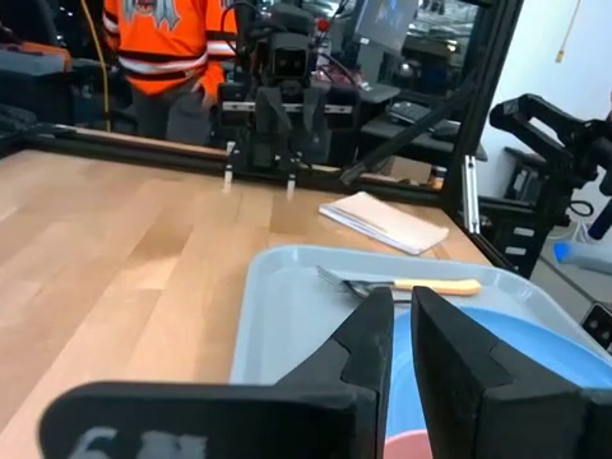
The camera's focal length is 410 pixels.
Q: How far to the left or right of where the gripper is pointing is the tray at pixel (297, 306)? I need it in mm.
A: It comes to 79 mm left.
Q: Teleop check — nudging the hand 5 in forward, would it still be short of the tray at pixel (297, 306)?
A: Yes
